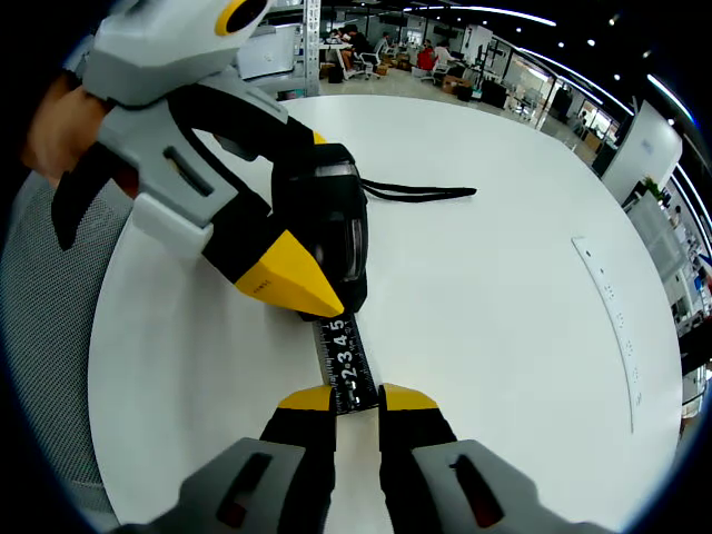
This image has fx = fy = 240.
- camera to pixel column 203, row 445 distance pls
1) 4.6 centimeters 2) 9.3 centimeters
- 2)
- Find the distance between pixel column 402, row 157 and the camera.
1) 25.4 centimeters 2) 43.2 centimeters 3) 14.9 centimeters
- 1)
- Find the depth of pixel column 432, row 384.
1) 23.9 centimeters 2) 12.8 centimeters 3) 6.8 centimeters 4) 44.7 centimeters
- 2)
